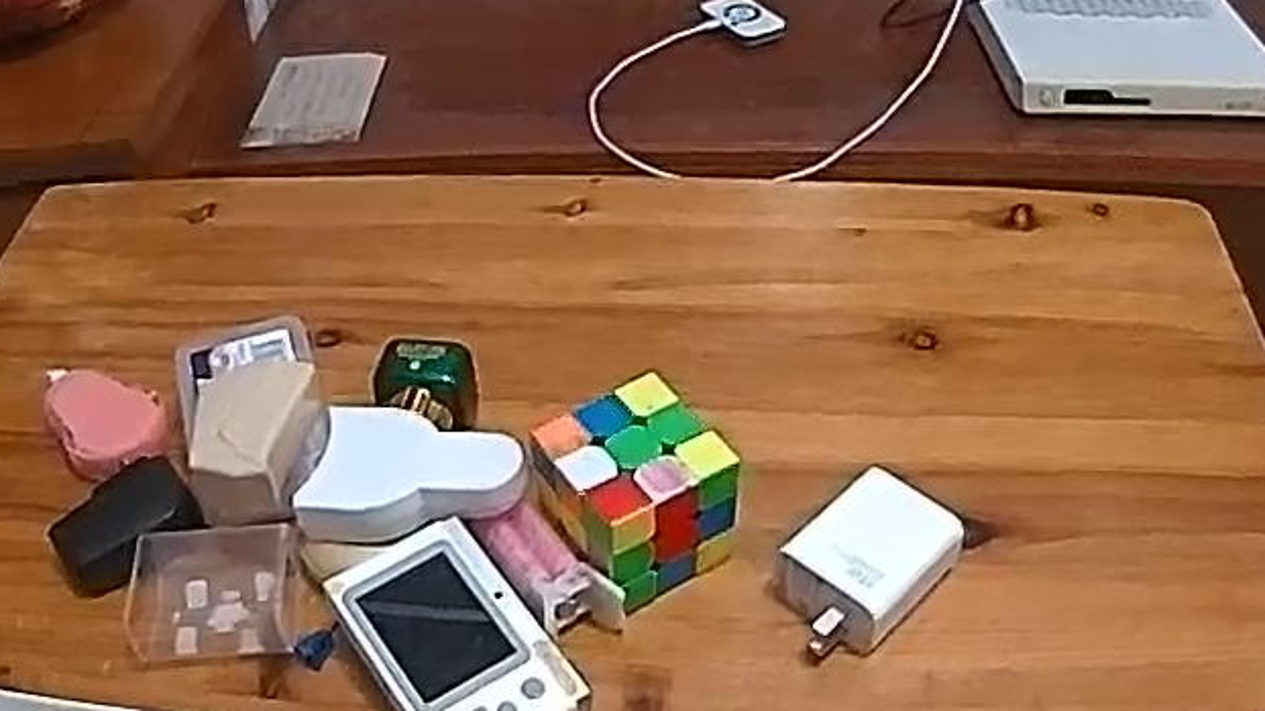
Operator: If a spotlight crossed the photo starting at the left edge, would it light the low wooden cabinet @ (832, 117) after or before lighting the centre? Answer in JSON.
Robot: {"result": "after"}
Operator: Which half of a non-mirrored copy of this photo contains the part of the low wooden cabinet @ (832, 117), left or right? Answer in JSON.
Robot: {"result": "right"}
